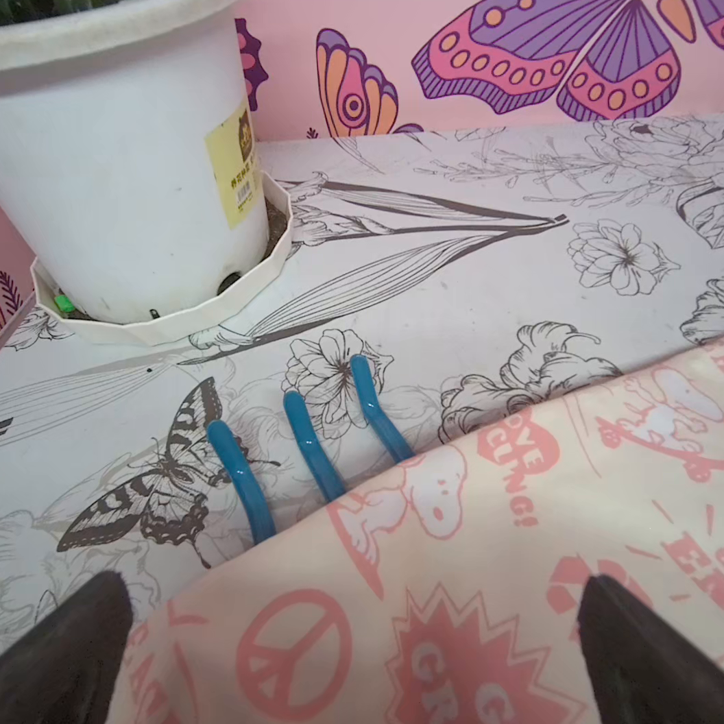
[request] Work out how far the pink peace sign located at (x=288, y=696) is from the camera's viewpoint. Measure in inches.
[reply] 4.7
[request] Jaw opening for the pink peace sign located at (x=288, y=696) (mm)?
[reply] 30
